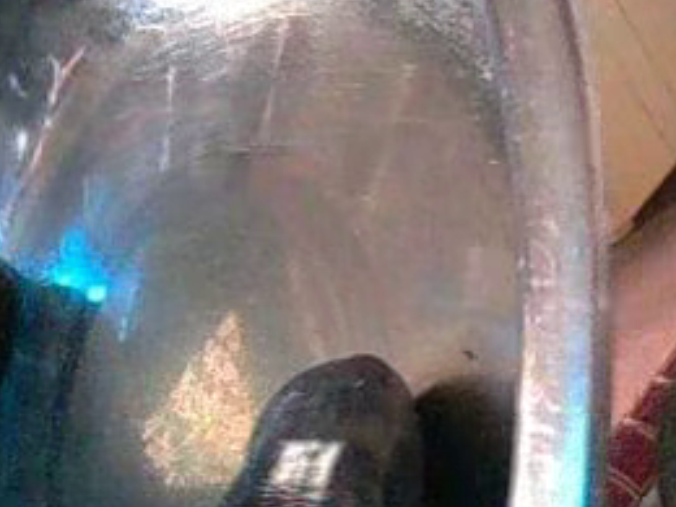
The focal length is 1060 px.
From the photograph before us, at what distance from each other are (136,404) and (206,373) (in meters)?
0.018

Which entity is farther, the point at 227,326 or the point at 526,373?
the point at 227,326

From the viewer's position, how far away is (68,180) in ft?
0.599

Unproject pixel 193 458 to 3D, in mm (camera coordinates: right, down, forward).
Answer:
(-20, 29, 146)

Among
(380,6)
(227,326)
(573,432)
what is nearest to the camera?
(573,432)

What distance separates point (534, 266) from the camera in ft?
0.228

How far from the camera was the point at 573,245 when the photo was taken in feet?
0.226

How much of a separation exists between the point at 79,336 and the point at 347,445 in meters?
0.105

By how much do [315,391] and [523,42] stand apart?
0.106ft

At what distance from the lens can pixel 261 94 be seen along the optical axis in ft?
0.478

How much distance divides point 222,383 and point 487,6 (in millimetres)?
79

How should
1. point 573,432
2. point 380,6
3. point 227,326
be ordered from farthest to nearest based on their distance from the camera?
point 227,326 > point 380,6 > point 573,432

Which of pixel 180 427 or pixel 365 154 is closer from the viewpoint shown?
pixel 365 154

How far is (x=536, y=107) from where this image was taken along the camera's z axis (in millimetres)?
75

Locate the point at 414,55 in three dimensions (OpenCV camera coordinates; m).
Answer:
(0.009, -0.022, 0.119)

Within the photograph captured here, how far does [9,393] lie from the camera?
0.600 ft

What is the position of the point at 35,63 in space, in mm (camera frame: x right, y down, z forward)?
(-51, -32, 187)

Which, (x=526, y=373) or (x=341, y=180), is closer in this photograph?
(x=526, y=373)

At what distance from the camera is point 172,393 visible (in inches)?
6.05

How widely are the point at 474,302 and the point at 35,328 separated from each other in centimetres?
10.0

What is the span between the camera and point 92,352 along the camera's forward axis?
0.171 m

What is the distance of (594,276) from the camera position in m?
0.068
